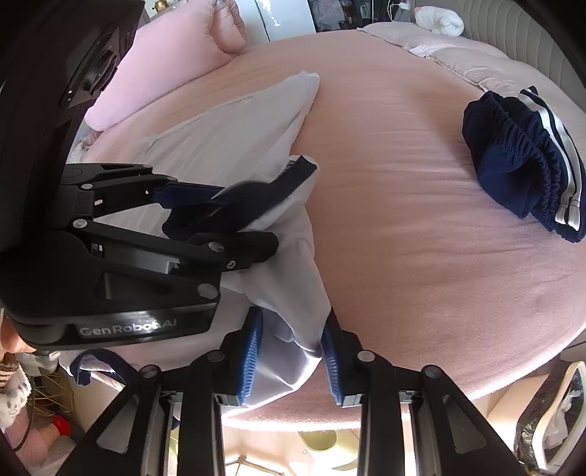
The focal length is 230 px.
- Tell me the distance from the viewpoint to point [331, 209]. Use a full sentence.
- Along the camera's viewing axis, point [331, 209] is 17.9 cm out.
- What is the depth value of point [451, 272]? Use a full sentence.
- The distance between the camera and point [451, 272] comes out to 13.0 cm.
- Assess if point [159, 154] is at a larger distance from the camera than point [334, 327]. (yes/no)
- Yes.
